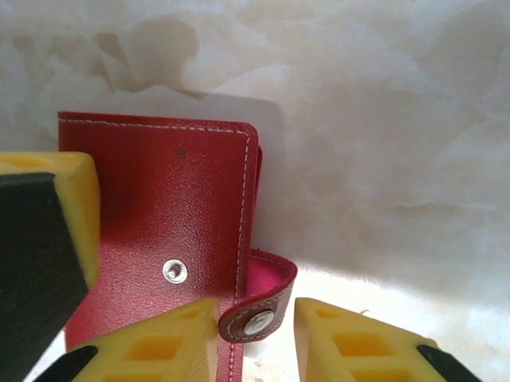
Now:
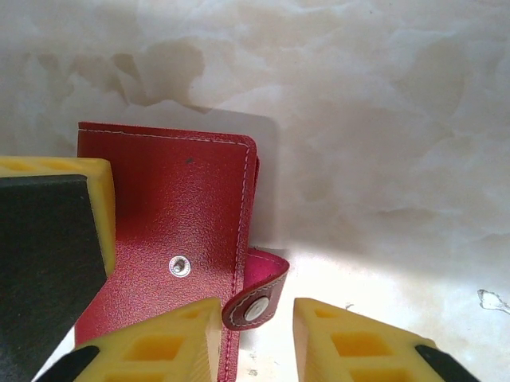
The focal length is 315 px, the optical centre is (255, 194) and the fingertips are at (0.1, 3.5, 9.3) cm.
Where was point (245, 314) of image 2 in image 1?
[245, 327]
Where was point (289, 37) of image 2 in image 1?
[295, 9]
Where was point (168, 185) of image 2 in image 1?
[159, 180]
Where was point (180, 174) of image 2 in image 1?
[172, 168]
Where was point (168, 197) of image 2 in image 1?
[159, 195]
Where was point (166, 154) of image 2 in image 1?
[155, 146]
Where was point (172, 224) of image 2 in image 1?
[165, 225]
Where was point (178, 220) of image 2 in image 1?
[172, 219]
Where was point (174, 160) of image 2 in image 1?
[164, 152]
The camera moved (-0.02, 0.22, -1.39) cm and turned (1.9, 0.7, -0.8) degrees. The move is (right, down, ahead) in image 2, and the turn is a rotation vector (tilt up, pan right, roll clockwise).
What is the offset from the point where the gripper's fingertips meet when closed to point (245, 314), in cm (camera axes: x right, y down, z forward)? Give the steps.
In image 1: (245, 327)
Lens distortion: small
Corrected for the turn = (245, 327) rotated by (-1.9, -0.7, 0.8) degrees = (239, 339)
Parallax in y = 339 − 314 = 25 px
Pixels from centre = 339 − 194 = 145 px
Depth = (focal length × move down − pixels from centre × move ahead) / parallax = (315 × 0.22 − 145 × (-1.39)) / 25 = (69.3 − (-201.55)) / 25 = 270.85 / 25 = 10.8 cm
Right of the camera = (x − centre x) × depth / focal length = (245 − 255) × 10.8 / 315 = -0.3 cm
Down from the camera = (y − centre y) × depth / focal length = (314 − 194) × 10.8 / 315 = 4.1 cm
Offset = (right, down, depth) − fingertips = (-0.3, 4.1, 10.8) − (0.1, 3.5, 9.3) = (-0.4, 0.6, 1.5) cm
Between the fingers? maybe
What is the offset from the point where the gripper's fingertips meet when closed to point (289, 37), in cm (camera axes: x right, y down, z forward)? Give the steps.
In image 1: (295, 9)
Lens distortion: small, but the shift is too small to rely on once the turn is undone
Estimated depth ≈ 11.8 cm
Right of the camera = (x − centre x) × depth / focal length = (289 − 255) × 11.8 / 315 = 1.3 cm
Down from the camera = (y − centre y) × depth / focal length = (37 − 194) × 11.8 / 315 = -5.9 cm
Offset = (right, down, depth) − fingertips = (1.3, -5.9, 11.8) − (0.1, 3.5, 9.3) = (1.2, -9.4, 2.5) cm
Between the fingers? no
